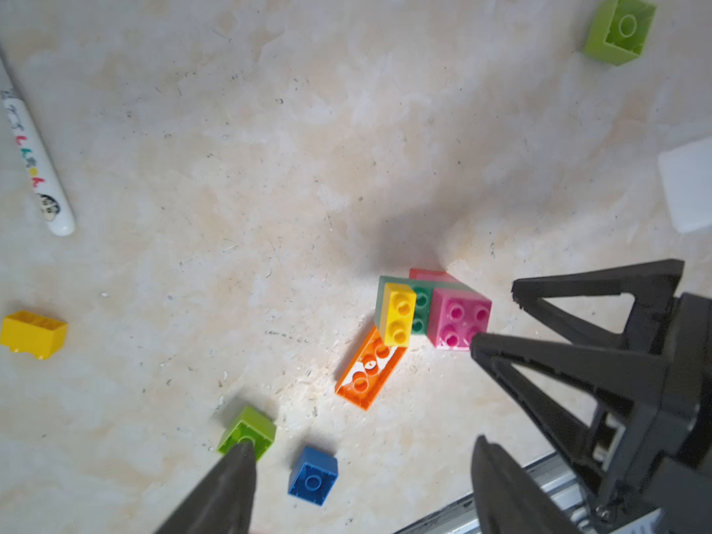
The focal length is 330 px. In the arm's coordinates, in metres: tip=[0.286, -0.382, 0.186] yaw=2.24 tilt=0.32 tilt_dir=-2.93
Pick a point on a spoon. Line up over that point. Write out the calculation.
Spoon: at (21, 128)
Going straight down, the gripper lands at: (324, 290)
Offset right in the picture ≈ -0.190 m
Offset up in the picture ≈ 0.110 m
Picture right, in the arm's axes = (cos(yaw), sin(yaw)) = (cos(2.24), sin(2.24)) = (-0.620, 0.784)
Picture up, in the arm's axes = (-sin(yaw), cos(yaw)) = (-0.784, -0.620)
Move = offset right × picture right + offset up × picture up = -0.190 × (-0.620, 0.784) + 0.110 × (-0.784, -0.620) = (0.032, -0.217) m
New position = tip + move = (0.286, -0.382) + (0.032, -0.217) = (0.318, -0.599) m
Length of the move = √(0.032² + (-0.217)²) = 0.219 m
Already lined up (within 0.02 m)? 0.219 ≥ 0.02, so no
